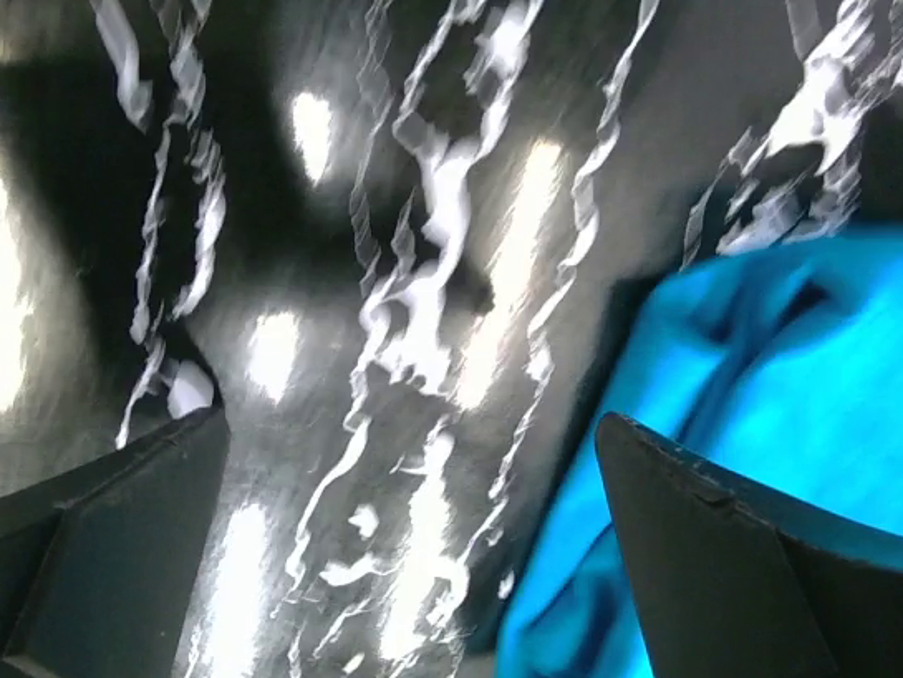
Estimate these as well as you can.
jaw tips to the teal cloth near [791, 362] forward along the gripper's axis:
26 mm
the teal cloth L-R distance from jaws:
right 101 mm
